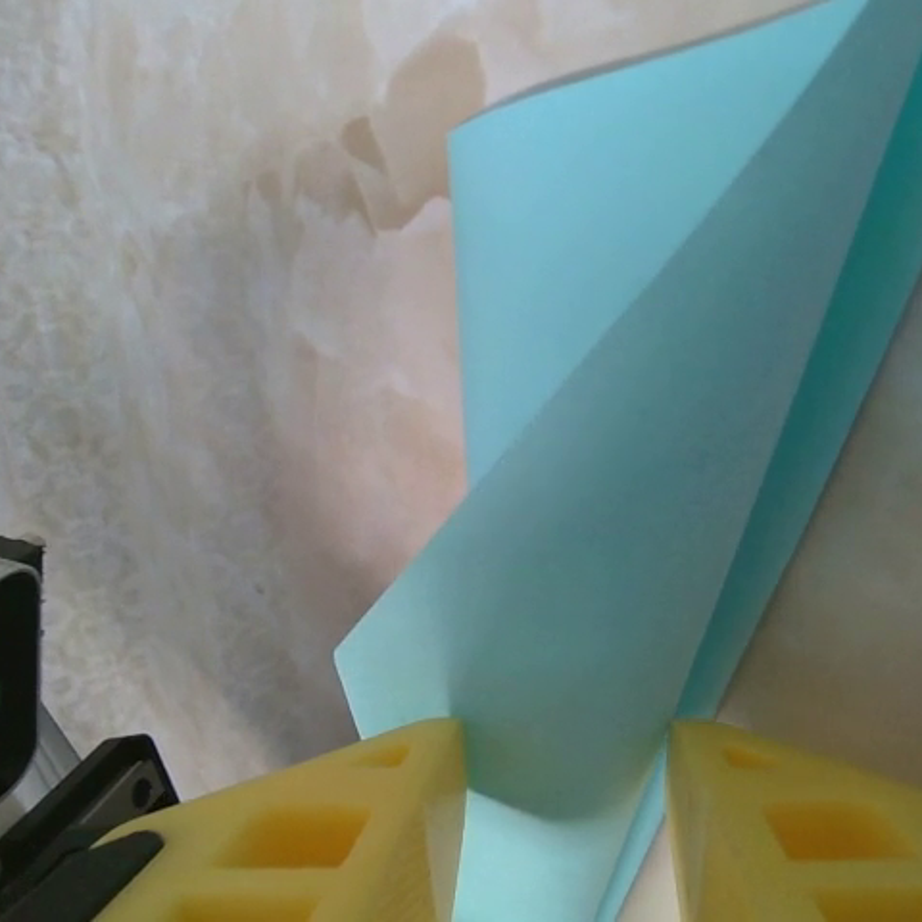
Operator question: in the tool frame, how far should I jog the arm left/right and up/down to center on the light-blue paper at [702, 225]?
1.4 cm to the right, 6.1 cm up

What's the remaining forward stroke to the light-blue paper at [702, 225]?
Around 1.4 cm

